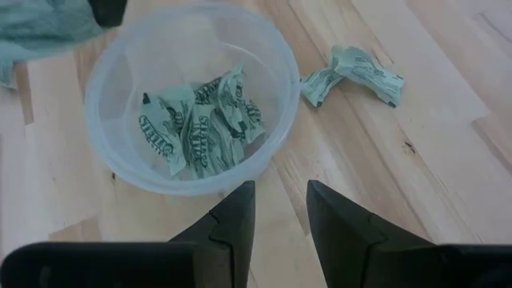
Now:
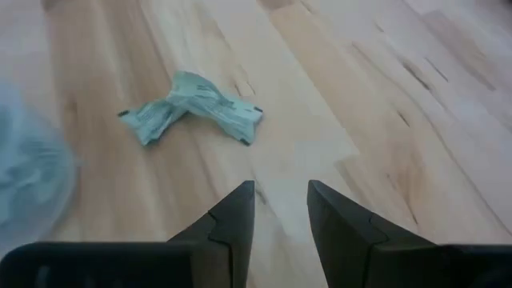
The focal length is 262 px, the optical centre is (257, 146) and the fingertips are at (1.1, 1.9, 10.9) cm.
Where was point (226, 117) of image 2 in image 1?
[382, 84]
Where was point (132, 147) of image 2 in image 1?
[302, 107]
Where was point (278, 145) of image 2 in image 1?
[419, 107]
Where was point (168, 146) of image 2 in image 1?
[329, 106]
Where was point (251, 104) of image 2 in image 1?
[392, 73]
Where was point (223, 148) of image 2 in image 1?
[373, 108]
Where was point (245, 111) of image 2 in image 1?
[393, 79]
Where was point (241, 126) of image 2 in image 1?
[392, 92]
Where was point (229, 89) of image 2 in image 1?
[371, 59]
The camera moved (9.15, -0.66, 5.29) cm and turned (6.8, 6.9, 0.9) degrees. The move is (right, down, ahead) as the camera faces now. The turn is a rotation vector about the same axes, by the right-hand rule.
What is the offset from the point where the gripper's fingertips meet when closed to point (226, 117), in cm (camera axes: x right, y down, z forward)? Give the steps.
Match in image 1: (382, 84)
Lens distortion: small
With the camera's turn undone = (382, 84) rotated by (-6.8, -6.9, -0.9) degrees = (342, 117)
Shift in x = 342 - 226 = 116 px
Pixels from centre = 342 - 257 = 85 px
Depth = (focal length * move right - pixels from centre * move ahead) / shift = (262 * 9.15 - 85 * 5.29) / 116 = (2397.3 - 449.65) / 116 = 1947.65 / 116 = 16.8 cm
Right of the camera = (x - centre x) * depth / focal length = (226 - 257) * 16.8 / 262 = -2.0 cm
Down from the camera = (y - centre y) * depth / focal length = (117 - 146) * 16.8 / 262 = -1.9 cm
From the fingertips = (right, down, depth) - fingertips = (-2.0, -1.9, 16.8) - (1.1, 1.9, 10.9) = (-3.1, -3.8, 5.9) cm
Is that point where the fingertips would close? no
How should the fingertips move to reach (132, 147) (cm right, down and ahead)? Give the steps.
Match in image 1: (302, 107)
Lens distortion: small
With the camera's turn undone = (302, 107) rotated by (-6.8, -6.9, -0.9) degrees = (269, 138)
Shift in x = 269 - 132 = 137 px
Pixels from centre = 269 - 257 = 12 px
Depth = (focal length * move right - pixels from centre * move ahead) / shift = (262 * 9.15 - 12 * 5.29) / 137 = (2397.3 - 63.48) / 137 = 2333.82 / 137 = 17.0 cm
Right of the camera = (x - centre x) * depth / focal length = (132 - 257) * 17.0 / 262 = -8.1 cm
Down from the camera = (y - centre y) * depth / focal length = (147 - 146) * 17.0 / 262 = 0.1 cm
From the fingertips = (right, down, depth) - fingertips = (-8.1, 0.1, 17.0) - (1.1, 1.9, 10.9) = (-9.2, -1.8, 6.1) cm
Is that point where the fingertips would close? no
